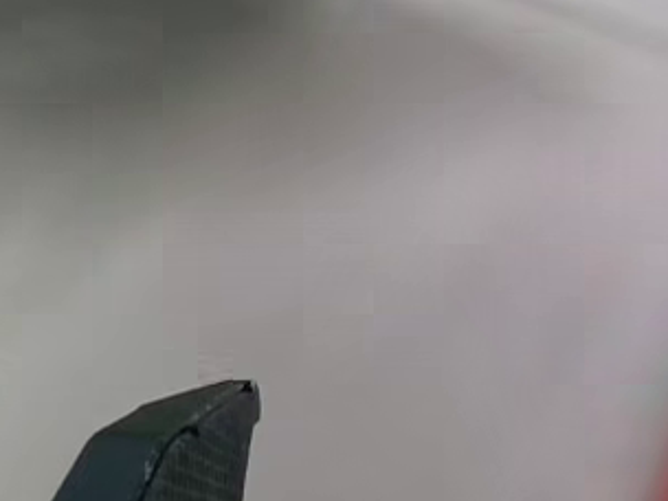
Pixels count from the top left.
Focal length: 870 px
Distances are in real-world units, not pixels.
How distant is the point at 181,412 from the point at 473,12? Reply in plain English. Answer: 21.8 centimeters
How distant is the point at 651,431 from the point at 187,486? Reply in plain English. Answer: 11.8 centimeters
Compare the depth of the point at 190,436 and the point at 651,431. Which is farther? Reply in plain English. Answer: The more distant is the point at 651,431.
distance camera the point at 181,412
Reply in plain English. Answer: Looks like 8.5 centimeters.
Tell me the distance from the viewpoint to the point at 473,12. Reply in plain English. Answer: Looks like 27.5 centimeters.
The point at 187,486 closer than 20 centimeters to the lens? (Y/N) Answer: Y
